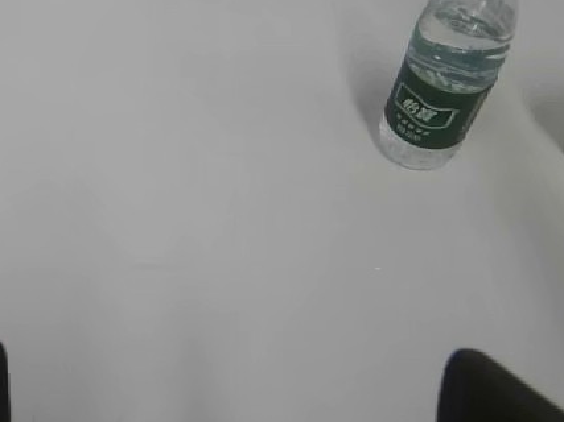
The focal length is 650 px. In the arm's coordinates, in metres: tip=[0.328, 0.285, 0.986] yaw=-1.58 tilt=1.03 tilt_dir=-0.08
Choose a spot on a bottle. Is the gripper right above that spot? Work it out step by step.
Bottle: pixel (447, 66)
Where the gripper would land: below the picture
Error right in the picture ~ 0.134 m
Error up in the picture ~ 0.238 m
Picture right, in the arm's axes = (cos(yaw), sin(yaw)) = (cos(-1.58), sin(-1.58)) = (-0.009, -1.000)
Picture up, in the arm's axes = (-sin(yaw), cos(yaw)) = (1.000, -0.009)
Move = error right * picture right + error up * picture up = 0.134 * (-0.009, -1.000) + 0.238 * (1.000, -0.009) = (0.237, -0.136) m
New position = tip + move = (0.328, 0.285) + (0.237, -0.136) = (0.565, 0.149) m
Length of the move = sqrt(0.237**2 + (-0.136)**2) = 0.273 m
Lined up (within 0.02 m)? 0.273 >= 0.02, so no
